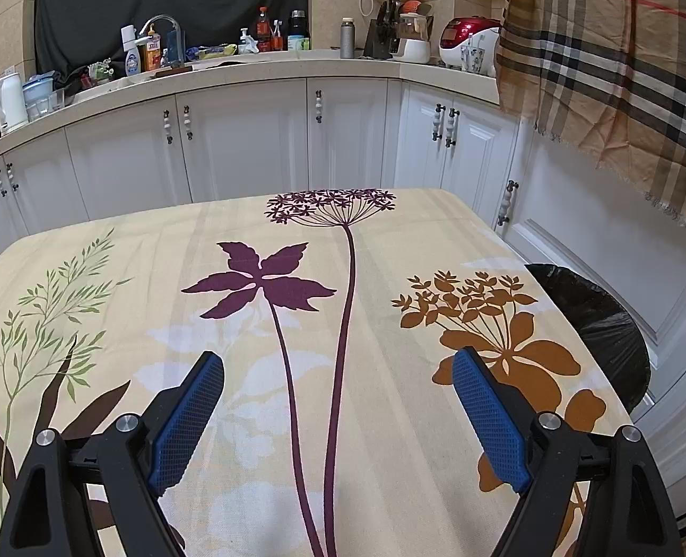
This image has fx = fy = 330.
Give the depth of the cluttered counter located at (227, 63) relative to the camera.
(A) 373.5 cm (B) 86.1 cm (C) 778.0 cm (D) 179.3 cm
B
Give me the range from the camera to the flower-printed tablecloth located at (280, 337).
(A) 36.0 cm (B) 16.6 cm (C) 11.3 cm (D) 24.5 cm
D
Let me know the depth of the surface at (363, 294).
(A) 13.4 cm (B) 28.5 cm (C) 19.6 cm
B
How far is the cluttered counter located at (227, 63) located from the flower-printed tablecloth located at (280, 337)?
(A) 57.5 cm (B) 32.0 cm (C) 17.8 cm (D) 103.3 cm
D
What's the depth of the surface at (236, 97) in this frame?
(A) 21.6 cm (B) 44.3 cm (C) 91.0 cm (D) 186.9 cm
C
